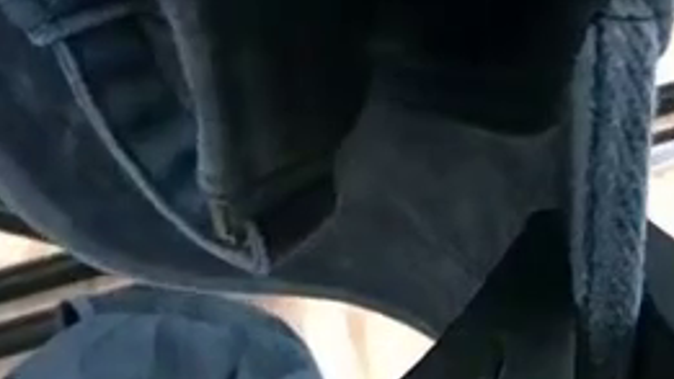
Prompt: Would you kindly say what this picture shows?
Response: It shows a close-up view of dark and blue denim-like fabric, with a pale background partly visible behind it.

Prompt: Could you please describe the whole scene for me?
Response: Dark, denim-like fabric with stitched seams fills most of the view, and a lighter strip of similar material runs down the right side. A rounded piece of blue fabric sits at the bottom left, and a dark angular shape is at the lower right. Bright areas and dark bands show in the gaps behind the fabric.

Prompt: What's the distance to the surface at (569,269) from the camera position?
Response: Looks like 8.5 cm.

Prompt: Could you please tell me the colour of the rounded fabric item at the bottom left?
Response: Blue

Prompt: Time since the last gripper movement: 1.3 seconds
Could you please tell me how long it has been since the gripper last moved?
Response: It has been 1.3 seconds since the gripper last moved.

